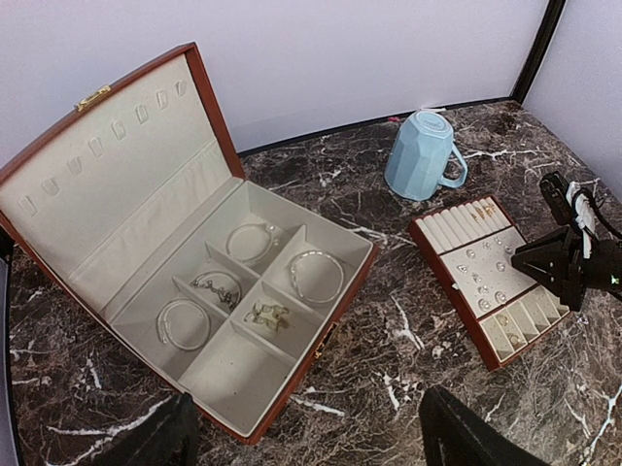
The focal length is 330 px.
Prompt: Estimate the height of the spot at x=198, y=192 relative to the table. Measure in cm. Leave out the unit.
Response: 7.6

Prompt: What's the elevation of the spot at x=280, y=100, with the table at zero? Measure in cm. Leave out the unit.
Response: 6.3

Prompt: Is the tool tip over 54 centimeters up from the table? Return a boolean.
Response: false

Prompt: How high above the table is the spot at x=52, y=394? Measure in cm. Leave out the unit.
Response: 0.0

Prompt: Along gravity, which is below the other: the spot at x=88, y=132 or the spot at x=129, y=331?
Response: spot at x=129, y=331

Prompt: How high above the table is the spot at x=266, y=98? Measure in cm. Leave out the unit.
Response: 7.3

